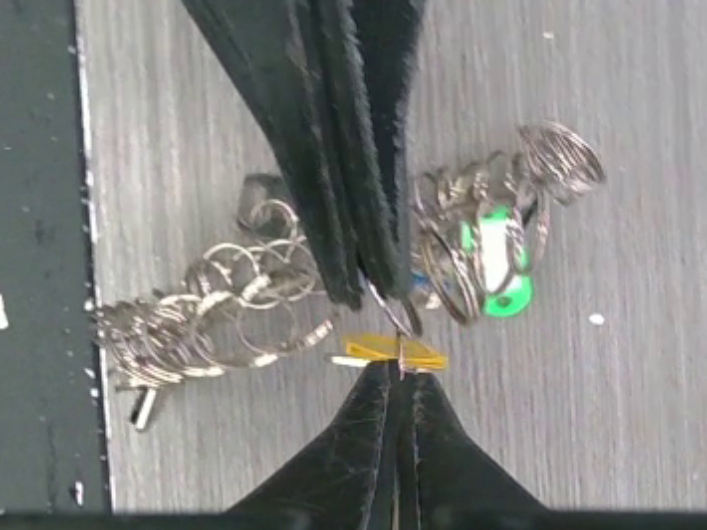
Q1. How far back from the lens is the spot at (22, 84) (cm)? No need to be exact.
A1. 28 centimeters

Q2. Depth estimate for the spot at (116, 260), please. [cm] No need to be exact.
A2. 28 centimeters

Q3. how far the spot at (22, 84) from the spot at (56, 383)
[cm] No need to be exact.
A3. 10 centimeters

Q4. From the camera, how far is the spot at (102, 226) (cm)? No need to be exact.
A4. 28 centimeters

